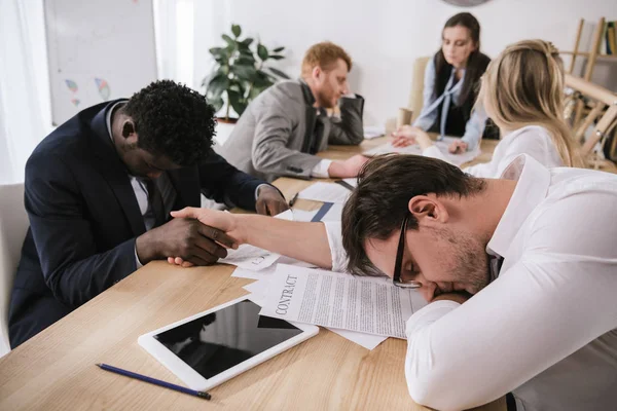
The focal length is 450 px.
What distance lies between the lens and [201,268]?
3.29 feet

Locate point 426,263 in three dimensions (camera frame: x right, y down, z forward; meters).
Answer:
(0.21, 0.11, 0.81)

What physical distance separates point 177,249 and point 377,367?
518 millimetres

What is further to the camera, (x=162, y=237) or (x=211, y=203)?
(x=211, y=203)

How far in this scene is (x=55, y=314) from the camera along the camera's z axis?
1.08 metres

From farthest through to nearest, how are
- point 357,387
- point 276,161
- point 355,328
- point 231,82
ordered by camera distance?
1. point 231,82
2. point 276,161
3. point 355,328
4. point 357,387

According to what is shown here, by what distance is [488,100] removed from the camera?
5.44 feet

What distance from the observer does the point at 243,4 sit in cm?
441

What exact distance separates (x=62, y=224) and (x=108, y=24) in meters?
2.37

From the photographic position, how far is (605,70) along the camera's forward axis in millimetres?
3914

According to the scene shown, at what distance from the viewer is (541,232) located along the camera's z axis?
652 millimetres

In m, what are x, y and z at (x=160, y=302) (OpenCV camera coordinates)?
(-0.28, 0.19, 0.86)

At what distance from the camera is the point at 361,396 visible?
0.64 meters

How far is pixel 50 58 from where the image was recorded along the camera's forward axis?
2.67 meters

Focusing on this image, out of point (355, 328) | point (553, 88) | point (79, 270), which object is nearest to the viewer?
point (355, 328)

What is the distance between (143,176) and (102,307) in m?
0.47

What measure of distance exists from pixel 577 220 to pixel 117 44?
3103 millimetres

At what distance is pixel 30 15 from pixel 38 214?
2065mm

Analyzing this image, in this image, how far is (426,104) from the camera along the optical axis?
10.2ft

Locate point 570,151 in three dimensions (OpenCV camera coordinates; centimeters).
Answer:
(92, -19, 158)

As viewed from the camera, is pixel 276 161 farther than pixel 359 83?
No

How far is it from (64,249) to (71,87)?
2171 millimetres

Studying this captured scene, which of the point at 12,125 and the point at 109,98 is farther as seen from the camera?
the point at 109,98
